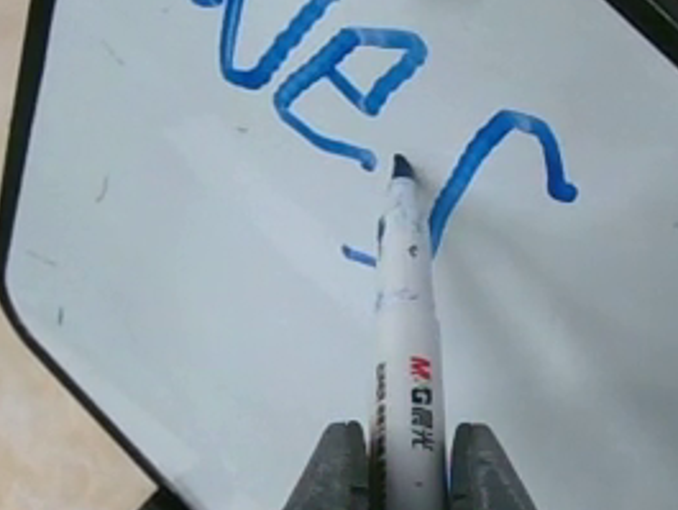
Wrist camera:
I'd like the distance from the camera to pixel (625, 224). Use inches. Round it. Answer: 6 inches
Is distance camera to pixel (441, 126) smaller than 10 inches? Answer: yes
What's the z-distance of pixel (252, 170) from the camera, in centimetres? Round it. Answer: 21 centimetres
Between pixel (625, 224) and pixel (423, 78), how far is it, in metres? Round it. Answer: 0.04 metres
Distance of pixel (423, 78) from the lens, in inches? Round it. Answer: 7 inches
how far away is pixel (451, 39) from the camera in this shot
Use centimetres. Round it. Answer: 17 centimetres
